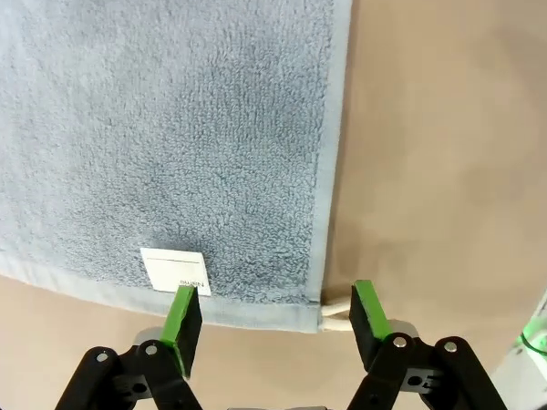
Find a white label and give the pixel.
(176, 271)
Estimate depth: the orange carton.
I can't tell, because I don't see any orange carton.
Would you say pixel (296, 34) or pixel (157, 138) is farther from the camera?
Pixel (157, 138), I'd say.
